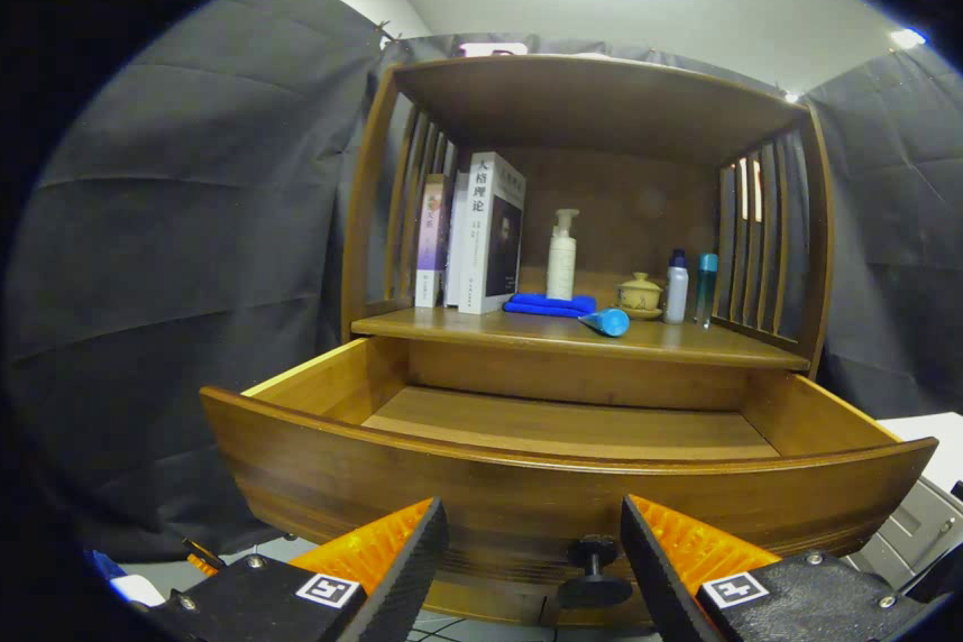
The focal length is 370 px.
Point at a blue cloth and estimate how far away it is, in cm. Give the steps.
Position in the image: (535, 304)
Endpoints: (505, 303), (595, 307)
Apparent size = √((595 − 505)² + (307 − 303)²) = 90 px
True size ≈ 13.4 cm
Depth = focal length × true size ÷ apparent size = 370 × 13.4 ÷ 90 = 55.1 cm
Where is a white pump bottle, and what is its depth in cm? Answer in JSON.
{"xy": [565, 246], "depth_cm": 56.2}
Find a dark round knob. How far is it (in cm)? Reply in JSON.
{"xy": [599, 555], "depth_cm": 14.8}
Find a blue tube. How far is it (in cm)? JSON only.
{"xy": [605, 321], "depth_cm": 38.5}
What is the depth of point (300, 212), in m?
0.767
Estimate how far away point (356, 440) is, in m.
0.157
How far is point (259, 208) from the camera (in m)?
0.663
